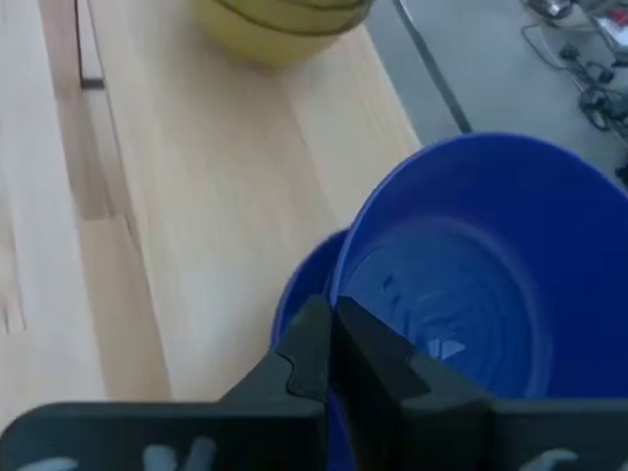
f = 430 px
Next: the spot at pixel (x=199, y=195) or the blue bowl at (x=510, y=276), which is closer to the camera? the blue bowl at (x=510, y=276)
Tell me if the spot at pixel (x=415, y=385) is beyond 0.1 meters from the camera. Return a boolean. false
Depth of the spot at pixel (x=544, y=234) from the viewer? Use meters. 0.160 meters
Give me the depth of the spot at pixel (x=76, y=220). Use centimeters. 33.3 centimeters
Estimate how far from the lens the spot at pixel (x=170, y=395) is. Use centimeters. 17.8 centimeters
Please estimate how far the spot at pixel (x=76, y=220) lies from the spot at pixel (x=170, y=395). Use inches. 8.6 inches
